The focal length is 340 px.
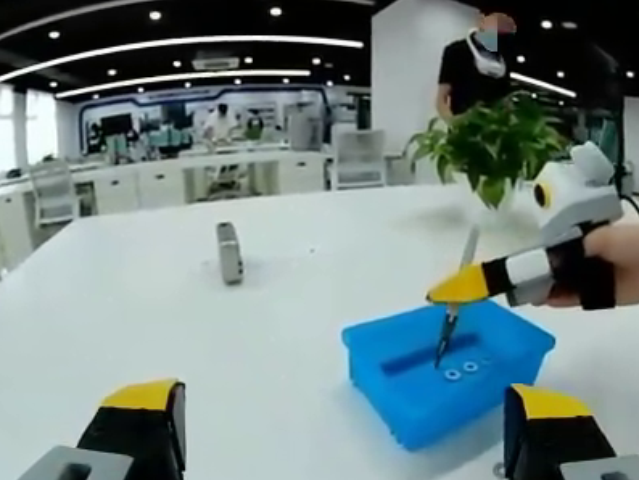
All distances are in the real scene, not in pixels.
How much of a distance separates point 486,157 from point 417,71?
8.698 feet

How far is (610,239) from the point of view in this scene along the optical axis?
0.615 ft

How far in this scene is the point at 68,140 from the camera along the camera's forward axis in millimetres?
4722

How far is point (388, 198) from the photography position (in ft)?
3.512

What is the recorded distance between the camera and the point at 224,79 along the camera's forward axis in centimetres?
488.9

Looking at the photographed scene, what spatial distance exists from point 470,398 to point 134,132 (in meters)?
5.813

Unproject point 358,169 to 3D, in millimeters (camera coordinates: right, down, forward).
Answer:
(344, -626, 2988)

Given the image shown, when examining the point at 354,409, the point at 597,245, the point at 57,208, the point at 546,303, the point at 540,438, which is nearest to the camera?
the point at 540,438

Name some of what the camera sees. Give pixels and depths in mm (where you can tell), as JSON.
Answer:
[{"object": "container", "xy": [411, 406]}, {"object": "standing person", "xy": [474, 70], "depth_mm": 1401}, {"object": "potted plant", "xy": [491, 144], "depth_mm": 623}]

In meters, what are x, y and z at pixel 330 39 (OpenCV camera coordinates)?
(0.115, -2.974, 4.429)

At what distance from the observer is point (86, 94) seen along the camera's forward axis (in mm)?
4661

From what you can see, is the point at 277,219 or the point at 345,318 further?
the point at 277,219

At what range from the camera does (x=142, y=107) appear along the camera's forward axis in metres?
4.856

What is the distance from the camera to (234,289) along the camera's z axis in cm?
49.7

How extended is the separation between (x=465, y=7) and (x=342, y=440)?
3843 mm

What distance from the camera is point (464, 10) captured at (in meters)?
2.687

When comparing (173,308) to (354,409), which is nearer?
(354,409)

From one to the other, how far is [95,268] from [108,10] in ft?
13.499
